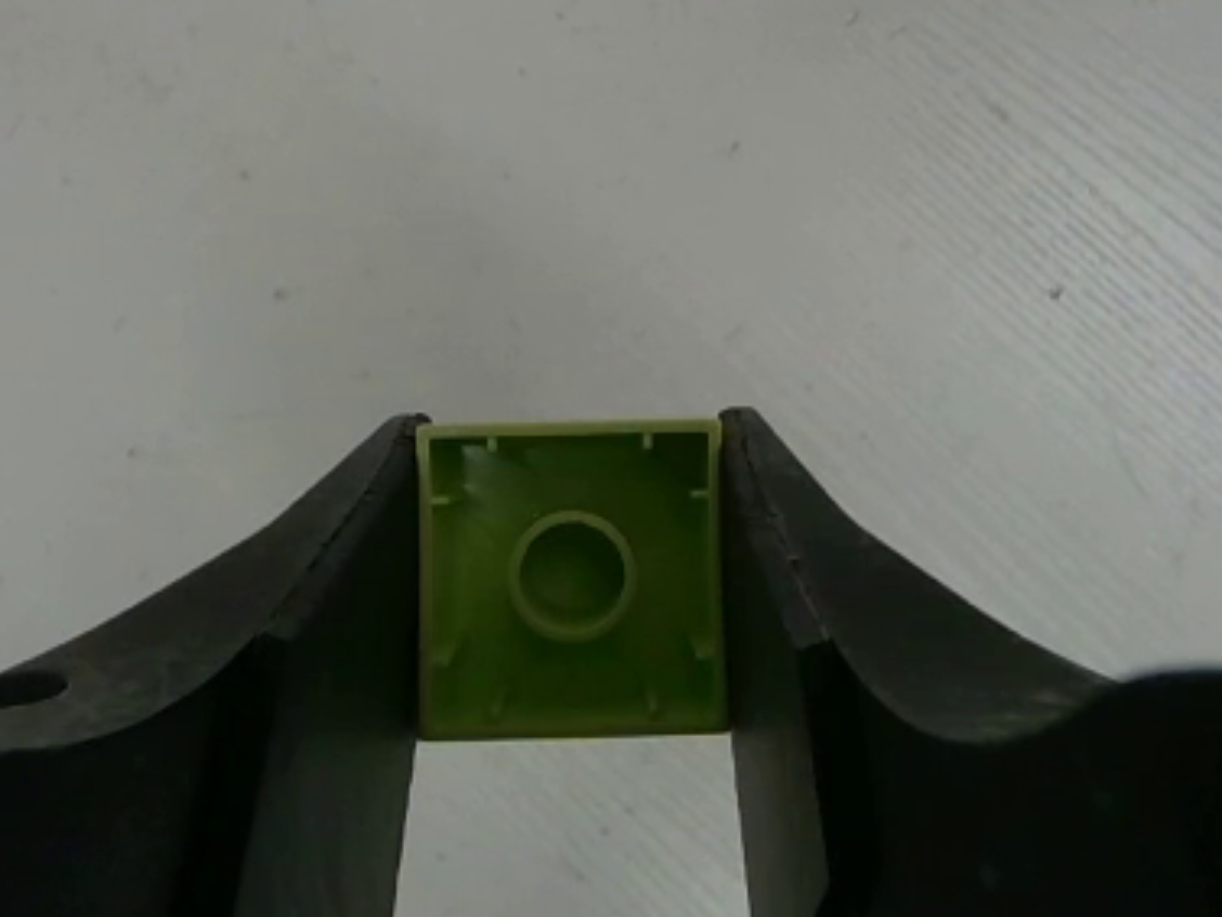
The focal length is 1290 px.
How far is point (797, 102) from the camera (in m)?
0.33
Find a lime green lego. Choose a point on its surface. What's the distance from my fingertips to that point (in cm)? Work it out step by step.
Where the fingertips would meet: at (578, 442), depth ≈ 14.9 cm
Lime green lego: at (570, 534), depth ≈ 13.0 cm
Forward = object depth - fingertip depth = 13.0 - 14.9 = -1.9 cm
Right of the fingertips ≈ 0.0 cm
Down from the fingertips ≈ 0.7 cm
Straight-line distance = √(forward² + right² + down²) = √((-1.9)² + 0.0² + 0.7²) = 2.0 cm
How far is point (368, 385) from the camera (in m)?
0.35
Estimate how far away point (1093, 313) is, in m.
0.31
